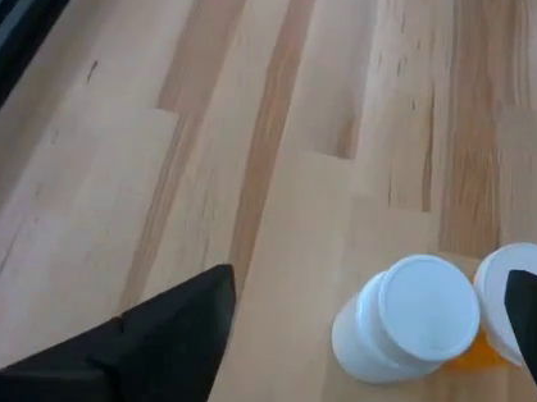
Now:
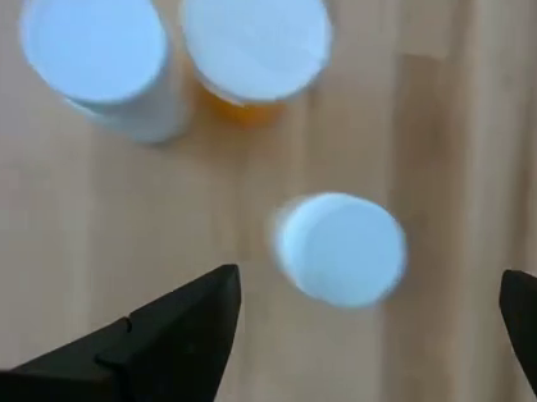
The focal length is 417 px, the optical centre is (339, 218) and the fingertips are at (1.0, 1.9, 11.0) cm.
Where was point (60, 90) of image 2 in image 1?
[397, 343]
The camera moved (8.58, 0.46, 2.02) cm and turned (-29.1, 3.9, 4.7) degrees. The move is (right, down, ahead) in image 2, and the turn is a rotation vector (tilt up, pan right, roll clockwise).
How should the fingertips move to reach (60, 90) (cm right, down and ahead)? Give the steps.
Same point in image 1: (397, 343)
Lens distortion: small
Corrected for the turn = (397, 343) rotated by (29.1, -3.9, -4.7) degrees = (368, 122)
Parallax in x = 368 - 60 = 308 px
Pixels from centre = 368 - 339 = 29 px
Depth = (focal length * move right - pixels from centre * move ahead) / parallax = (417 * 8.58 - 29 * 2.02) / 308 = (3577.86 - 58.58) / 308 = 3519.28 / 308 = 11.4 cm
Right of the camera = (x - centre x) * depth / focal length = (60 - 339) * 11.4 / 417 = -7.6 cm
Down from the camera = (y - centre y) * depth / focal length = (90 - 218) * 11.4 / 417 = -3.5 cm
From the fingertips = (right, down, depth) - fingertips = (-7.6, -3.5, 11.4) - (1.0, 1.9, 11.0) = (-8.6, -5.4, 0.4) cm
If I closed now, would that point be between the fingertips? no
